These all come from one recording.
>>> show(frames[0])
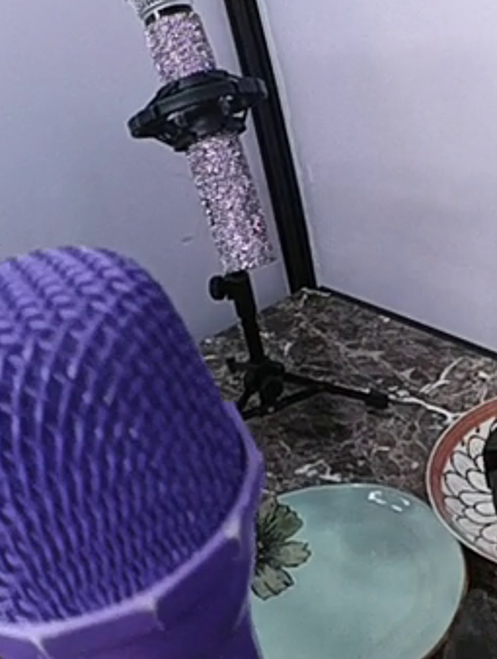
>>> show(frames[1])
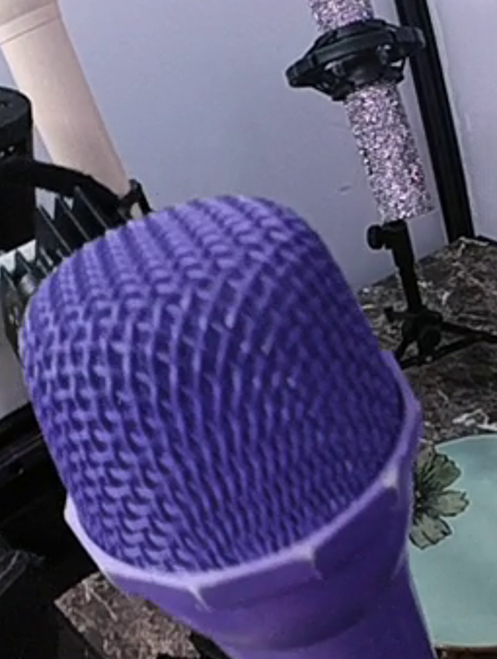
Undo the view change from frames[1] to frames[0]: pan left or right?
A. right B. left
B
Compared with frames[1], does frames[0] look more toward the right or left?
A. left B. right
B
